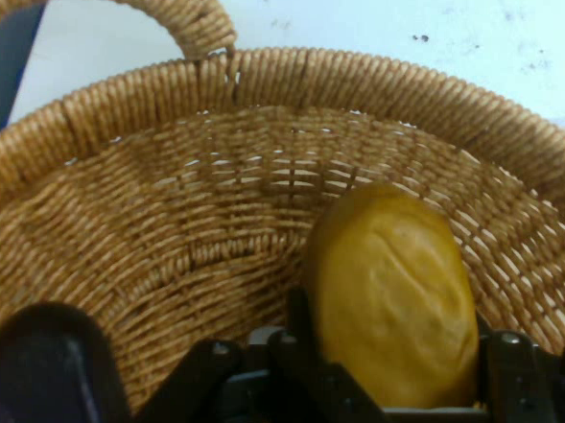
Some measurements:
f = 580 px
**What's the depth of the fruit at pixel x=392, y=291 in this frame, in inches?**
approx. 5.6in

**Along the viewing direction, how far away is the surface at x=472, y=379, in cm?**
approx. 13.9cm

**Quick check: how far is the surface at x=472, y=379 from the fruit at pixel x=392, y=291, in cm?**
approx. 2.7cm

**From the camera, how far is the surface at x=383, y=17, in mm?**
approx. 280mm

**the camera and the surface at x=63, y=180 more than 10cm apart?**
yes

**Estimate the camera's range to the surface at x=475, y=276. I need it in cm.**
approx. 21.7cm

